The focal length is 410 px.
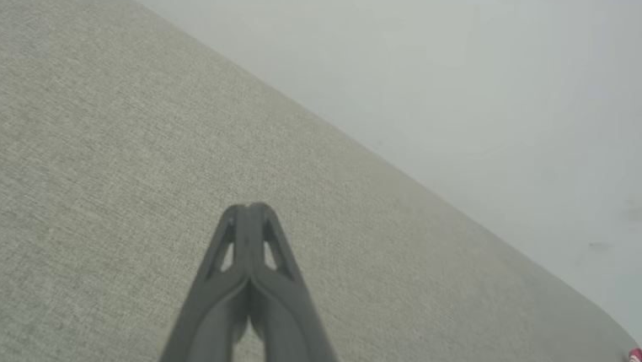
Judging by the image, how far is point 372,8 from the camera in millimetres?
591

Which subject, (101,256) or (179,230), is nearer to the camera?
(101,256)

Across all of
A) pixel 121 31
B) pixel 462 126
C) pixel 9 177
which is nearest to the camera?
pixel 9 177

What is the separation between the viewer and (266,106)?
1.283 feet

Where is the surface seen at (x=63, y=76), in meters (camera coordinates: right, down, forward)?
(-0.166, -0.069, 0.249)

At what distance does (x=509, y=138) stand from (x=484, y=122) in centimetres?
5.2

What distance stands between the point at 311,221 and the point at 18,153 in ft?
0.622

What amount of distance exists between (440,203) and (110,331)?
385 millimetres

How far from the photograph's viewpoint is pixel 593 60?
0.634 m

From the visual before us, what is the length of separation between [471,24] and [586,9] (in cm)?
14.9

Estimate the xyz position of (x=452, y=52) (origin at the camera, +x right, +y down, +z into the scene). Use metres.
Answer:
(0.190, -0.186, 0.627)

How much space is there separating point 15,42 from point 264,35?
405 millimetres

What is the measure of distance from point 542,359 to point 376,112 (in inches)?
16.43

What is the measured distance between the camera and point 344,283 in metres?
0.280

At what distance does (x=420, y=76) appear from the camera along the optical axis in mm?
648

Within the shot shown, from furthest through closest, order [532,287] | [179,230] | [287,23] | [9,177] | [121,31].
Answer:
1. [287,23]
2. [532,287]
3. [121,31]
4. [179,230]
5. [9,177]

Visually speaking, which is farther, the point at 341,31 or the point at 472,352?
the point at 341,31

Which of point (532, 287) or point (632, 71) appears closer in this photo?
point (532, 287)

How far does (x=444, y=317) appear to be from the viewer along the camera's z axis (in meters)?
0.326

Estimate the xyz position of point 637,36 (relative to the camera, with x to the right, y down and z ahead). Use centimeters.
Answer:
(43.6, -19.9, 61.6)

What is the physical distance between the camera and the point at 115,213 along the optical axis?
0.205 m

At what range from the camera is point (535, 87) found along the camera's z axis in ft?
2.160

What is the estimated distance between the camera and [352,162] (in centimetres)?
41.7
